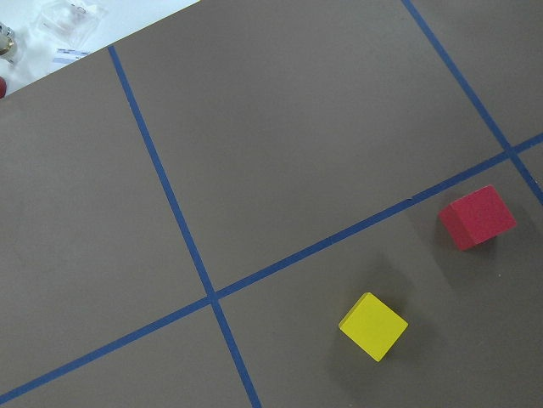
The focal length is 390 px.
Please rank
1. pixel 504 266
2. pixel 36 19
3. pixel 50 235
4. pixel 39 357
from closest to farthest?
pixel 504 266, pixel 39 357, pixel 50 235, pixel 36 19

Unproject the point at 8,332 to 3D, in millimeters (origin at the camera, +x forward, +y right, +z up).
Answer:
(497, -333, -161)

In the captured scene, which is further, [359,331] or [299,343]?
[299,343]

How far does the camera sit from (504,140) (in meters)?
0.480

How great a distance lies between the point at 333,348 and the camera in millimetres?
449

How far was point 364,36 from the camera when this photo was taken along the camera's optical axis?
21.01 inches

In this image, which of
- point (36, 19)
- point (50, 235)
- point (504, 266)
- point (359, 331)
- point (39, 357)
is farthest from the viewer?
point (36, 19)

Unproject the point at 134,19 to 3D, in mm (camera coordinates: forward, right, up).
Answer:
(711, -248, 337)

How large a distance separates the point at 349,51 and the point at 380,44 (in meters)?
0.041

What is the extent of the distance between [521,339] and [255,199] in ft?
1.112

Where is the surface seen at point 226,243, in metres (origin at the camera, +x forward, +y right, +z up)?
(0.492, -0.056, -0.047)

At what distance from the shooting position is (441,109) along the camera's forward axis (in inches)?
19.62

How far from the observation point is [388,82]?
515mm

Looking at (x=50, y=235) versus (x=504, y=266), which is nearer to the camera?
(x=504, y=266)

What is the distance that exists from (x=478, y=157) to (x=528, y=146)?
0.199 ft

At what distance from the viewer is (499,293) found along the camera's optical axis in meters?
0.442

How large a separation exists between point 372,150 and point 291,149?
0.103 m

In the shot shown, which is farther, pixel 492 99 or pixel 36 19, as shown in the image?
pixel 36 19

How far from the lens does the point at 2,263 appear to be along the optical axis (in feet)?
1.707

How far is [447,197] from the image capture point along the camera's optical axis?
473 mm

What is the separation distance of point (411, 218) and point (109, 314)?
38.8 cm

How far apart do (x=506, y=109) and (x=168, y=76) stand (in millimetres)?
447

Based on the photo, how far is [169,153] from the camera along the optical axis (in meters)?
0.528
